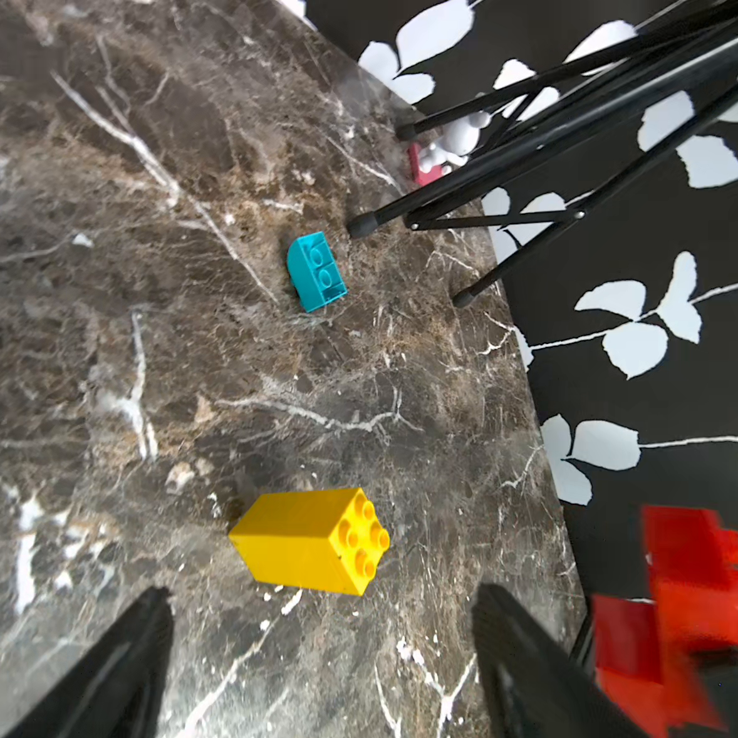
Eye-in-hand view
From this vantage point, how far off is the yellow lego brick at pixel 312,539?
187 mm
